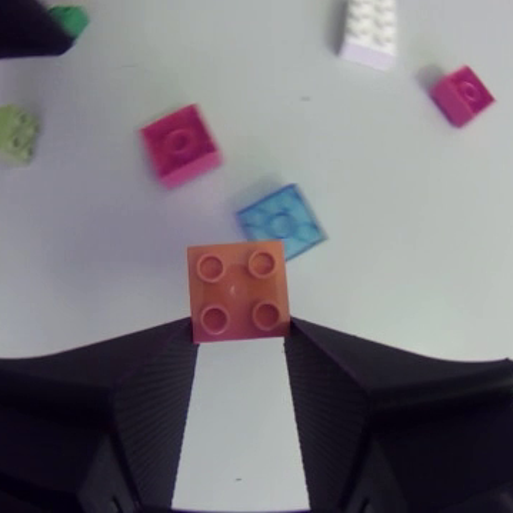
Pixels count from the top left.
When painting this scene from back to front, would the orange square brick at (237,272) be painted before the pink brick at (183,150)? No.
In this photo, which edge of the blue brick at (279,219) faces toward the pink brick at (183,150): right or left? Left.
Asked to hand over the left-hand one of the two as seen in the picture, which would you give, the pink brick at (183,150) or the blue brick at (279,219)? The pink brick.
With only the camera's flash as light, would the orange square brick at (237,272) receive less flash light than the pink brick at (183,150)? No.
